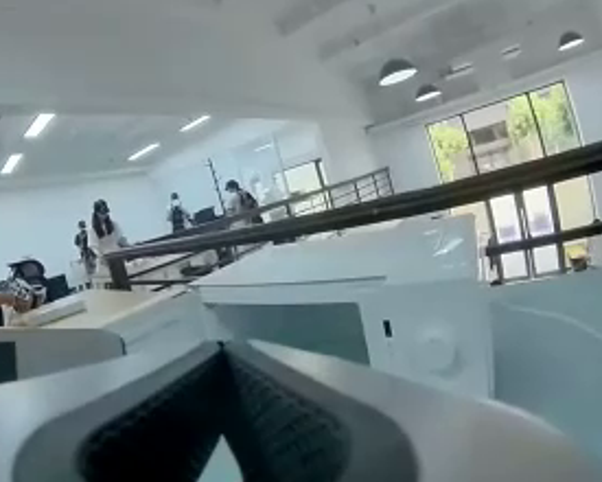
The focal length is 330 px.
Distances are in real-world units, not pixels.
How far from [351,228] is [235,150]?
14.261 ft

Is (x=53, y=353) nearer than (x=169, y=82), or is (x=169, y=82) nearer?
(x=53, y=353)

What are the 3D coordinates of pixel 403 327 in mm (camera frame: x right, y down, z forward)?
(114, 96, 374)

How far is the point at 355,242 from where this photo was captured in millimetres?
596

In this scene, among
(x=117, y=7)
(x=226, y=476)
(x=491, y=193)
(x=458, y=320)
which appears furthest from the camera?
(x=117, y=7)

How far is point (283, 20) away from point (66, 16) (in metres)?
3.24

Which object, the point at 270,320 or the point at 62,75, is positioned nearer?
the point at 270,320

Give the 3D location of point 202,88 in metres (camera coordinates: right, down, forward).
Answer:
(-1.028, -1.639, 3.198)

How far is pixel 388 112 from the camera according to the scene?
5843mm

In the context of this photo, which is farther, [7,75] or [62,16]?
[62,16]

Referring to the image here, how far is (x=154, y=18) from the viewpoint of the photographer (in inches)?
105.59

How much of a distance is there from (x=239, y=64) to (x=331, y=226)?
11.292ft

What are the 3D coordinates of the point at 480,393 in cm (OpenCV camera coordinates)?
(18.9, 16.0, 33.3)

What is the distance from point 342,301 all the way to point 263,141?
5034 mm

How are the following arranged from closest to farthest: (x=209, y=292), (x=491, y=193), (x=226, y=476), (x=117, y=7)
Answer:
(x=226, y=476) → (x=209, y=292) → (x=491, y=193) → (x=117, y=7)

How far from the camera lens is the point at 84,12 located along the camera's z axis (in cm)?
202.8

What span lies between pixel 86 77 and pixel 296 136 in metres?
3.48

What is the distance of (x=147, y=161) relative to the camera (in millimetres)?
4889

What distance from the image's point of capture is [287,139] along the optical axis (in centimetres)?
510.2

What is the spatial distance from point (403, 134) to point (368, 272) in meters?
5.96

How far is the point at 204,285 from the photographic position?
53.7 cm

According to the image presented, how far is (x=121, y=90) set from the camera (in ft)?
7.75

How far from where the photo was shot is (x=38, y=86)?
5.690ft
